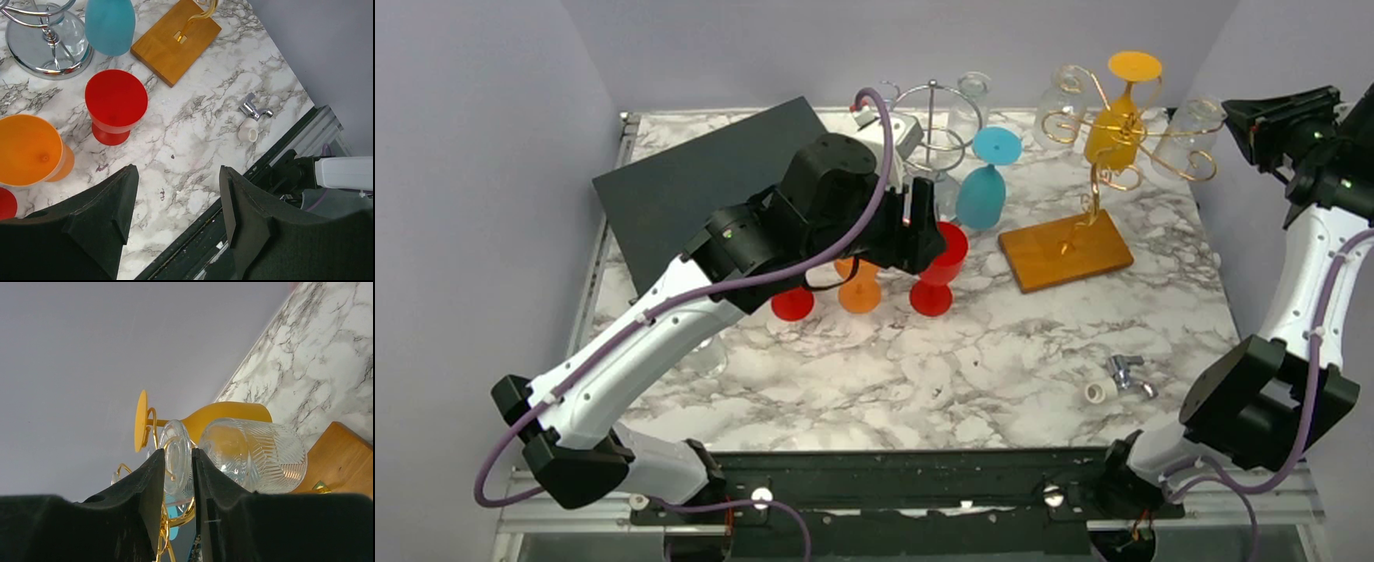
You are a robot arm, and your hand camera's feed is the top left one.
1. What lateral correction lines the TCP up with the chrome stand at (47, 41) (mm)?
Probably 255 millimetres to the left.
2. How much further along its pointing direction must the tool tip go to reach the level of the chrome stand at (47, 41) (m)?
Approx. 0.334 metres.
